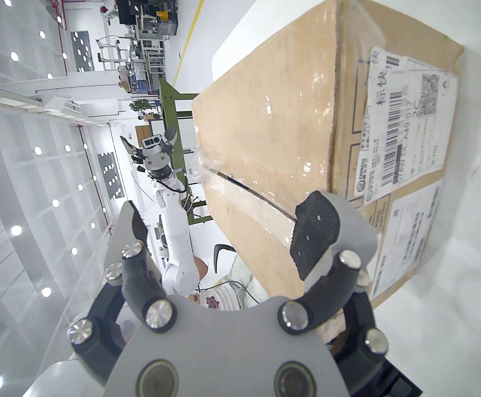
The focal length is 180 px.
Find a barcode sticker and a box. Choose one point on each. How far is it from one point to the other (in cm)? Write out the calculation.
Barcode sticker: at (411, 97), depth: about 9.1 cm
Box: at (301, 117), depth: about 9.5 cm
Offset in the image plane: about 6.4 cm
Depth offset = 9.5 - 9.1 = 0.4 cm
Distance = sqrt(offset in the image plane^2 + depth offset^2) = sqrt(6.4^2 + 0.4^2) = 6.4 cm
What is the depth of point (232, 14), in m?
1.535
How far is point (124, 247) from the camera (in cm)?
8.4
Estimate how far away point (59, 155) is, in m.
5.042
